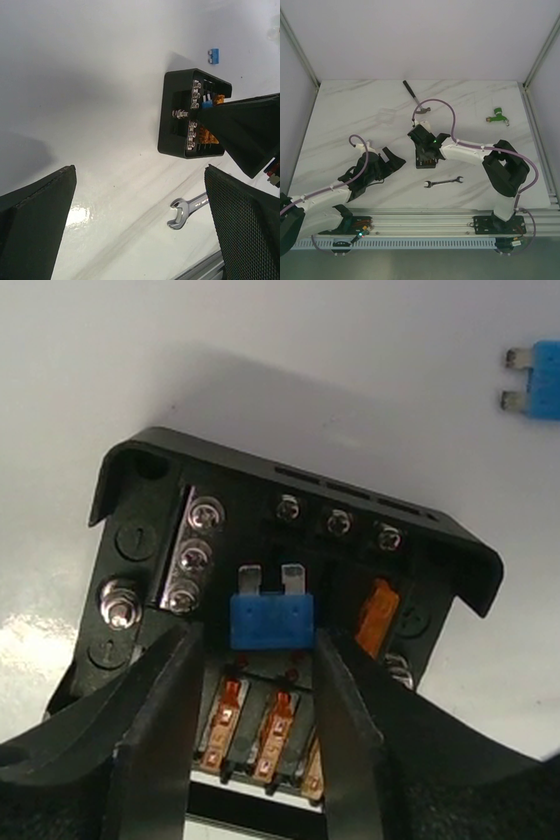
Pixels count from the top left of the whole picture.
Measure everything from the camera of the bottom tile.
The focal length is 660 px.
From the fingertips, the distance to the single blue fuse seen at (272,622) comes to 7 mm.
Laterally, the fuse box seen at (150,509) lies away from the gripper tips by 22 mm left.
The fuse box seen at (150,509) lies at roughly 150 mm from the camera.
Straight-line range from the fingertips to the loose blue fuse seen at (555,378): 97 mm.
